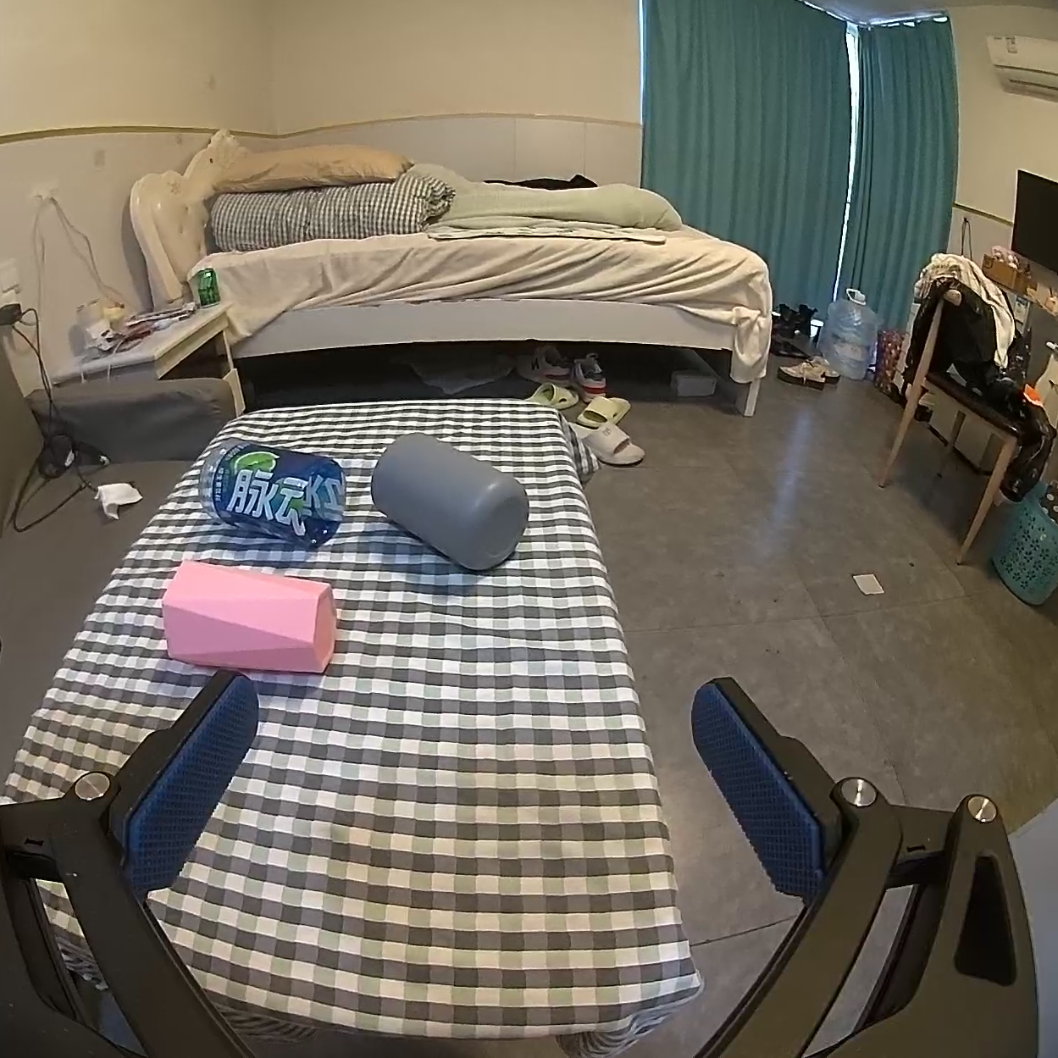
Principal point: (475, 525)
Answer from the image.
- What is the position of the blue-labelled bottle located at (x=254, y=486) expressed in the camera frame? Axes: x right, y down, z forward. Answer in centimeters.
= (-16.7, -2.9, 36.6)
